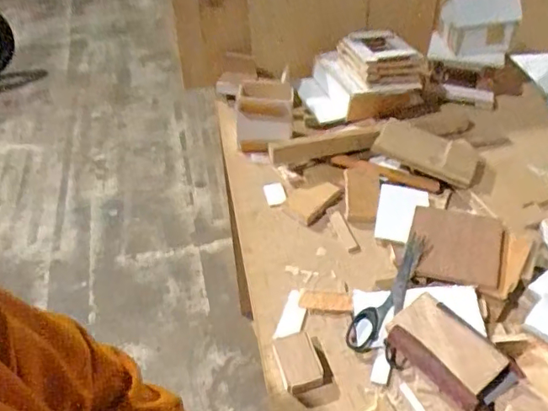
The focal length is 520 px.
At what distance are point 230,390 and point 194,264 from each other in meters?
0.398

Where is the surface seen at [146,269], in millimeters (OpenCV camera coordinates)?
(-387, 193, 1595)

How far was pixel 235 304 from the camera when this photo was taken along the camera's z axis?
1446mm

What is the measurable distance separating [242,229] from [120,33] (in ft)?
5.775

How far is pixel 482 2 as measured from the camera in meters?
0.723

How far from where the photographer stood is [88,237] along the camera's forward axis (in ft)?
5.261

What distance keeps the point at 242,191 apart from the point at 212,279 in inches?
32.83

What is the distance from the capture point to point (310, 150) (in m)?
0.712

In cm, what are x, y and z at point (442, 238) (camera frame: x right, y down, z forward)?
(19.4, 3.8, 60.5)

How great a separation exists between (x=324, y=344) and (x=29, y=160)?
5.584ft

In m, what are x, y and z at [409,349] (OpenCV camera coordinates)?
(0.133, 0.141, 0.514)

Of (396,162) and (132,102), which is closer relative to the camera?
(396,162)

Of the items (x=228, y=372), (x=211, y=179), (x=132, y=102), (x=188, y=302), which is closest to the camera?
(x=228, y=372)

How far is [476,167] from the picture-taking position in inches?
26.44

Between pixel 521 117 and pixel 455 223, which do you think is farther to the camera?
pixel 521 117

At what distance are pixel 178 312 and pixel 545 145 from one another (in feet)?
3.526

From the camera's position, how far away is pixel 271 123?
29.00 inches

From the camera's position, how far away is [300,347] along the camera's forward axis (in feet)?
1.779

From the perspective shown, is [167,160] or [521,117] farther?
[167,160]

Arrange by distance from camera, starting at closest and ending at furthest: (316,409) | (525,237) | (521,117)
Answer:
(316,409) < (525,237) < (521,117)

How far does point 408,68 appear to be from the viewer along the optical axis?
72.8 centimetres

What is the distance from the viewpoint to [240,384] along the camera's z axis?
131.7 cm

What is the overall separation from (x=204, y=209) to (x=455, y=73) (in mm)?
1033
